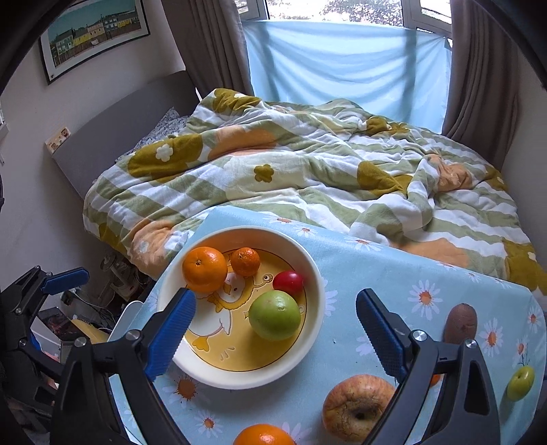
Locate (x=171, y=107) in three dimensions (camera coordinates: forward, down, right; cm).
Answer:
(109.0, -83.7, -68.1)

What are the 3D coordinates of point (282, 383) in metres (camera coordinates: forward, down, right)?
(0.185, 0.162, 0.009)

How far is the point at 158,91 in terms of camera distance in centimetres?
96.8

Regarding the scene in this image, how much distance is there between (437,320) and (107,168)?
1359 millimetres

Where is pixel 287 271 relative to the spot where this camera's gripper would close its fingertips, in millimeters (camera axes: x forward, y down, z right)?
(110, 7, 15)

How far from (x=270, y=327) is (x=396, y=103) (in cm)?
142.5

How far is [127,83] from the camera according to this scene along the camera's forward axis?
0.788 metres

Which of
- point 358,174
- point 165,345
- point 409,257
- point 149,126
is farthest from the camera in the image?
point 149,126

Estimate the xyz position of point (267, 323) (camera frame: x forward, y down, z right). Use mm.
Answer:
(185, 84, -6)

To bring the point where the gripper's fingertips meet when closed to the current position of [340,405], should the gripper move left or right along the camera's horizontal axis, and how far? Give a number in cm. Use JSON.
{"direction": "right", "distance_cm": 5.3}

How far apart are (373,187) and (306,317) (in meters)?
0.500

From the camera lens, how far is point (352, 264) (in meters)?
0.262

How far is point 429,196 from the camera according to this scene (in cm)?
52.5

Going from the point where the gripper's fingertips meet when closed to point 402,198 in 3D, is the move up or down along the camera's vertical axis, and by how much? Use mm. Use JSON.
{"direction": "up", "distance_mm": 129}

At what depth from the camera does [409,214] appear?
0.425 metres

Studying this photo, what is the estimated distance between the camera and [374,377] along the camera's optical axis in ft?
0.451

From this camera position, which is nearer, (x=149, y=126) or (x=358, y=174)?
(x=358, y=174)

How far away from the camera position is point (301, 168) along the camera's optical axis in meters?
0.640

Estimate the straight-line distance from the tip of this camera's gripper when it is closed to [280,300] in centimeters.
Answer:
7.1

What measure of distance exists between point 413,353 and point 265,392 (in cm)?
18.4

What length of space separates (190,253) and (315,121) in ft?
2.506

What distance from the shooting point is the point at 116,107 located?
30.26 inches

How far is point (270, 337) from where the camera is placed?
188mm

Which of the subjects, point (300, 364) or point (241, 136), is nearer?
point (300, 364)

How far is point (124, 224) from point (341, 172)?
0.796m

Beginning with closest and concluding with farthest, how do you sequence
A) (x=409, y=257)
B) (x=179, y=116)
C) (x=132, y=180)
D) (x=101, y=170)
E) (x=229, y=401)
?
(x=229, y=401)
(x=409, y=257)
(x=132, y=180)
(x=101, y=170)
(x=179, y=116)

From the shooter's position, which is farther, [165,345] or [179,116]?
[179,116]
